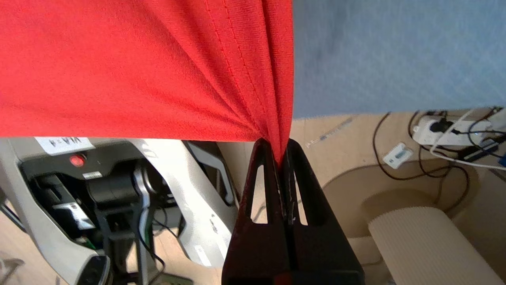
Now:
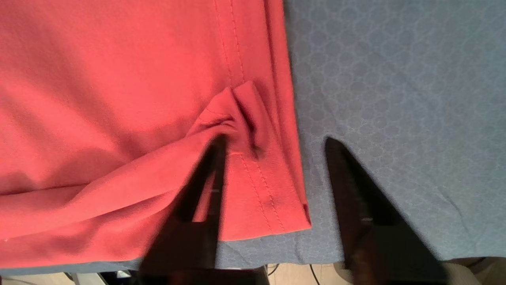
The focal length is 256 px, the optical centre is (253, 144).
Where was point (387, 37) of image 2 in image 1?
out of view
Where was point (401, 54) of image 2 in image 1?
out of view
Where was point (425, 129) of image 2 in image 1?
out of view
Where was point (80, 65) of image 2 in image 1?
out of view
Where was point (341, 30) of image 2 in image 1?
out of view
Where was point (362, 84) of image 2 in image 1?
out of view
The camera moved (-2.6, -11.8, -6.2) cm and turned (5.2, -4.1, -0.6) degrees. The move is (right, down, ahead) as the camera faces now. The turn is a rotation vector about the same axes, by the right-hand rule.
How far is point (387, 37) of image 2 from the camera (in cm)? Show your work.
Same point in image 1: out of view, so can't triangulate
Estimated depth ≈ 11.3 cm
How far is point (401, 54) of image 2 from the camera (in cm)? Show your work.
Same point in image 1: out of view, so can't triangulate
Estimated depth ≈ 11.8 cm
